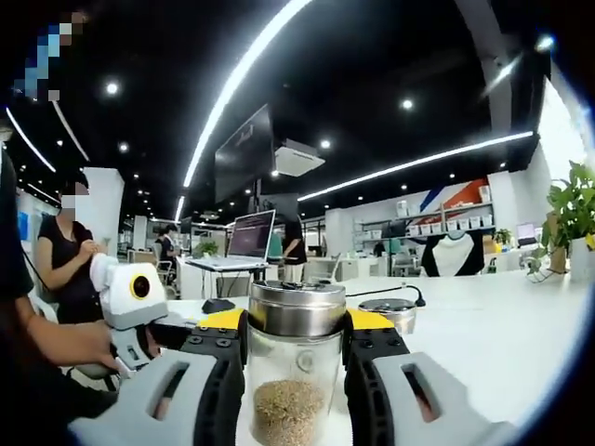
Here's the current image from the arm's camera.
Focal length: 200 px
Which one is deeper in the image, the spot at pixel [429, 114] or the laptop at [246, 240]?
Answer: the spot at pixel [429, 114]
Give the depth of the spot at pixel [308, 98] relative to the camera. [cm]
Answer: Its depth is about 241.8 cm.
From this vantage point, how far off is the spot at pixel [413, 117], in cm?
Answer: Its depth is about 244.7 cm.
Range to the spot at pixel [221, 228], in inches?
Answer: Estimated at 225.0 in.
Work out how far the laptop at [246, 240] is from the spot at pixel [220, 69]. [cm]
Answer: My estimate is 220.5 cm.
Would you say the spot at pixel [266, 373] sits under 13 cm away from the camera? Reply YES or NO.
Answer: YES
